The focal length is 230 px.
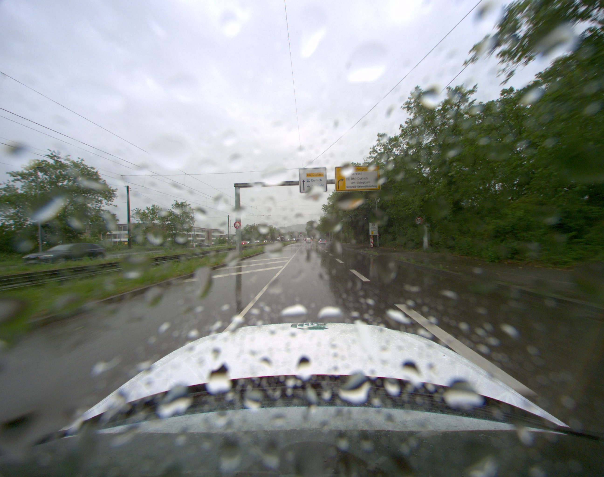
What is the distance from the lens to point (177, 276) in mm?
8513

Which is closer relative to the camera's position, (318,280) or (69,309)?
(69,309)

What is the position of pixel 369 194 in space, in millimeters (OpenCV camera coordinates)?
(5153, -3380, 18299)

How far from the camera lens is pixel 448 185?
15.7 metres

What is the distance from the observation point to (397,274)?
27.9 meters

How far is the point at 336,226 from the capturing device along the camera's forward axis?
61.6 feet

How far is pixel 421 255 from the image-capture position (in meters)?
16.2

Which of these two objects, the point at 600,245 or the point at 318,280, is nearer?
the point at 600,245

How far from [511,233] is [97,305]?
16.2 metres

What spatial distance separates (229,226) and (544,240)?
19113 millimetres

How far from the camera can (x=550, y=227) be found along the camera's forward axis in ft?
34.8

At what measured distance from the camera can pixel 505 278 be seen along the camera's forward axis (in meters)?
7.32

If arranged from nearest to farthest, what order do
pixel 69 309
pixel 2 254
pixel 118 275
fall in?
pixel 69 309 < pixel 118 275 < pixel 2 254

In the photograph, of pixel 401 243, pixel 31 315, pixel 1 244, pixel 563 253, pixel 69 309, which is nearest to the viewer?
pixel 31 315

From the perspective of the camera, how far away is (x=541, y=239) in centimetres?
996

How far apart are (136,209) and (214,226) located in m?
35.8

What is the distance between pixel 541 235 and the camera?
9936mm

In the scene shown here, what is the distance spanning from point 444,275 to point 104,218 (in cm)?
3976

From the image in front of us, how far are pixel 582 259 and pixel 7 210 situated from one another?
51716 mm

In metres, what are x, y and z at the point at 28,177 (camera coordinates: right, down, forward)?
(-33.77, -7.18, 27.46)

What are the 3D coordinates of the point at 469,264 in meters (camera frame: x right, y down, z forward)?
(7.76, 1.28, 10.74)

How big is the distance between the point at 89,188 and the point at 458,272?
135 ft

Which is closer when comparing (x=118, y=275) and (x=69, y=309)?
(x=69, y=309)
